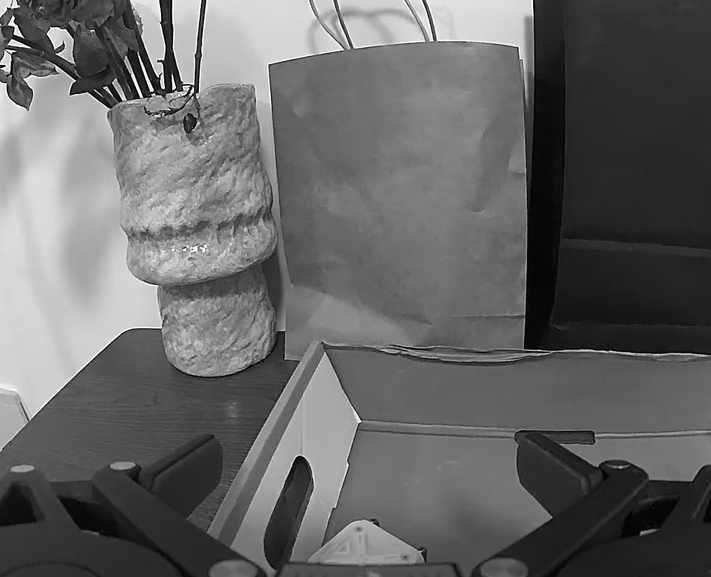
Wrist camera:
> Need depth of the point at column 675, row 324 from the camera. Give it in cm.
30.5 centimeters
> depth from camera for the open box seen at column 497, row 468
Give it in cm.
27.4 centimeters
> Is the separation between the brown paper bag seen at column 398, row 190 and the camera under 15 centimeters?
no
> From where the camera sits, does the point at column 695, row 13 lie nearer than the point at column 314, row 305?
yes
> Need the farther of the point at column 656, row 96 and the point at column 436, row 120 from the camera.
the point at column 436, row 120
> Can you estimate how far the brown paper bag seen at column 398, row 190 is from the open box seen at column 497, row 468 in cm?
21.8 centimeters
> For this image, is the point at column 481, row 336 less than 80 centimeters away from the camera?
yes
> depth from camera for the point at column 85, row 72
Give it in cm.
30.1 centimeters
